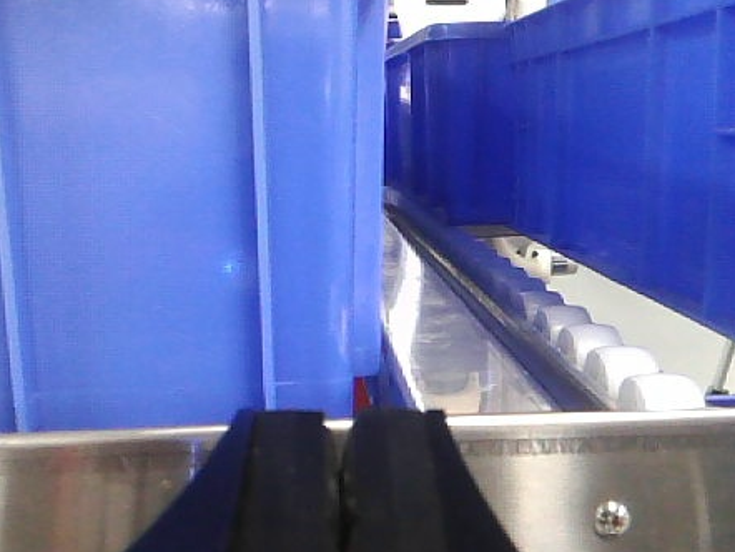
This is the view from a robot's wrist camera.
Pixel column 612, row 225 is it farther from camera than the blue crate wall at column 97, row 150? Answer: yes
